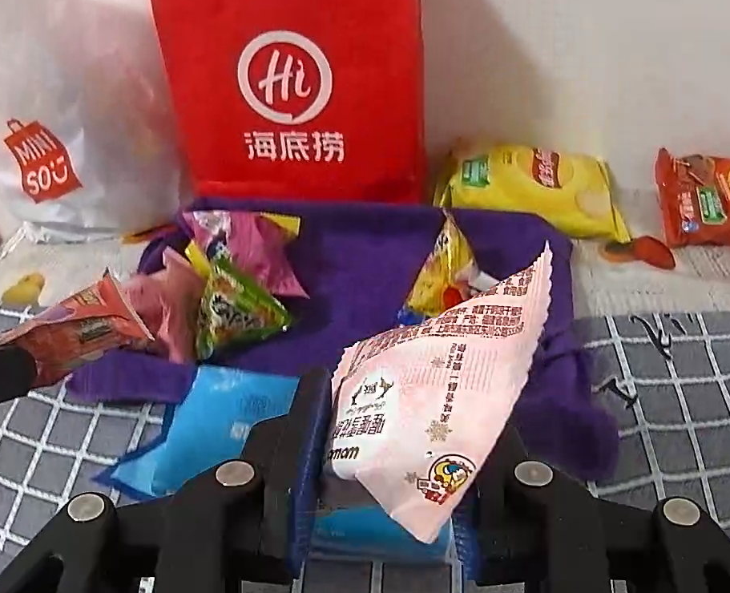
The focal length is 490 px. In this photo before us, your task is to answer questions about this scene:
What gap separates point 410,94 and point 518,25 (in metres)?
0.159

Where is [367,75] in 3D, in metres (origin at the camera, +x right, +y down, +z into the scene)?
(0.001, -0.172, 0.362)

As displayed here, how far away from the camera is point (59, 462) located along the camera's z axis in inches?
11.46

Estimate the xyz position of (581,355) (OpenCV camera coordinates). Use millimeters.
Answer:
(138, 40, 295)

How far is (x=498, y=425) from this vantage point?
7.6 centimetres

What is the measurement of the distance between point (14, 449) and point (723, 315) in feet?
1.887

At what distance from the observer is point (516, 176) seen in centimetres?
44.3

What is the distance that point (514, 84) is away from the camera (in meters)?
0.454

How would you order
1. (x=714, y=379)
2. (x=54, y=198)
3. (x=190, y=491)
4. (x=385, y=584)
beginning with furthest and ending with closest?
(x=54, y=198) → (x=714, y=379) → (x=385, y=584) → (x=190, y=491)

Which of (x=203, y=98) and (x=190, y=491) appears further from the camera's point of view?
(x=203, y=98)

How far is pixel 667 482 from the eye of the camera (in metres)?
0.251

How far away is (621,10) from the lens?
37.7 cm

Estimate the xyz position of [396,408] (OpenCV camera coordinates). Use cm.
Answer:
(0.5, 2.0, 8.7)

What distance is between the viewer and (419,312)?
366mm

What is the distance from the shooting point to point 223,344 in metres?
0.344

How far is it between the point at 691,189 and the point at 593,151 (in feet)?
0.395

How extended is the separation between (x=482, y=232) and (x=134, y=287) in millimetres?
287

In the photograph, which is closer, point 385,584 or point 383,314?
point 385,584

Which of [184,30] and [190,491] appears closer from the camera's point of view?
[190,491]

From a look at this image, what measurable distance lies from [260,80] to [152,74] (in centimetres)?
17.8

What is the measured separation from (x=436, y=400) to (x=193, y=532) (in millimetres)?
46

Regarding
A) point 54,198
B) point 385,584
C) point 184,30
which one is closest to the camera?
point 385,584

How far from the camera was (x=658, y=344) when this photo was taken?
12.99 inches
